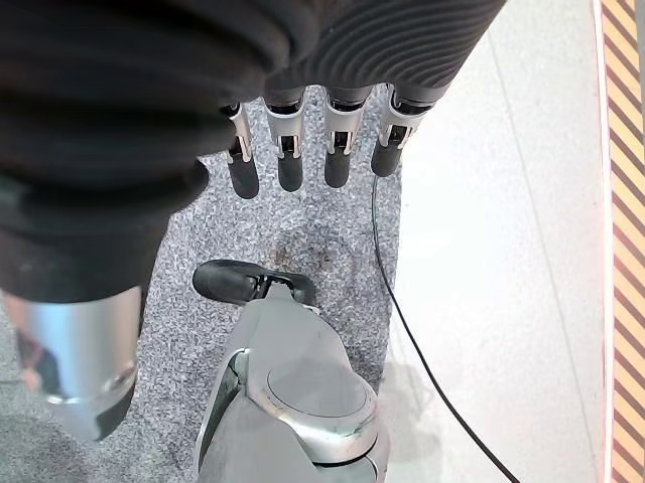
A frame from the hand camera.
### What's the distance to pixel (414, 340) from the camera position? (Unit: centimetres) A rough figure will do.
62 cm

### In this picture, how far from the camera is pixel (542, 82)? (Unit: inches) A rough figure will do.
25 in

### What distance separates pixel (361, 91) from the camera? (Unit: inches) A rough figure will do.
5 in

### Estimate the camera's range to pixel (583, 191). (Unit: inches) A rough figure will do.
26 in

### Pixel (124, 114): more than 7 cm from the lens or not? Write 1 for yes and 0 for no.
0

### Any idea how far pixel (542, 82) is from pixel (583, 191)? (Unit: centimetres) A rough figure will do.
24 cm

